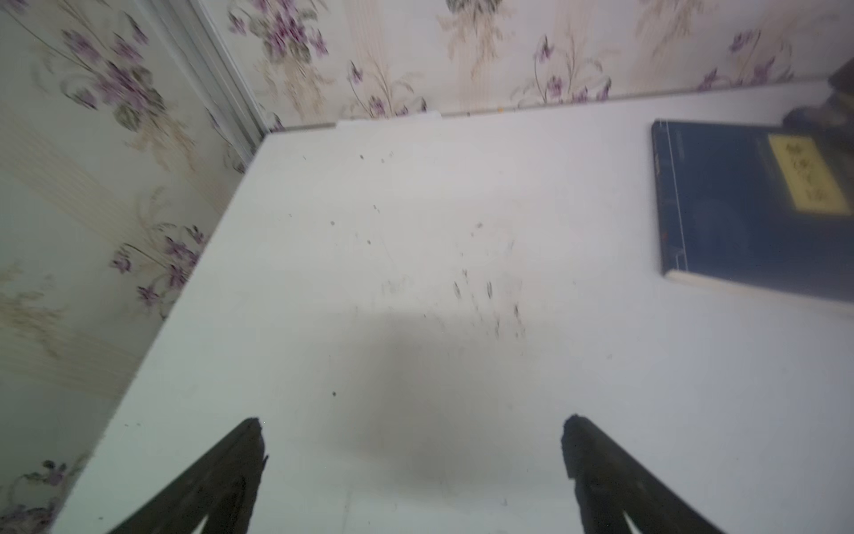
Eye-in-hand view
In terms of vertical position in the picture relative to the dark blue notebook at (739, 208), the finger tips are further down.
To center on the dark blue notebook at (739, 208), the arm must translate right.
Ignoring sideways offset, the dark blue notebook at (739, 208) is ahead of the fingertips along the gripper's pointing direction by 16cm.
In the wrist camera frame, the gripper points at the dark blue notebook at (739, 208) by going up.
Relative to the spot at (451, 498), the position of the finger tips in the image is higher.
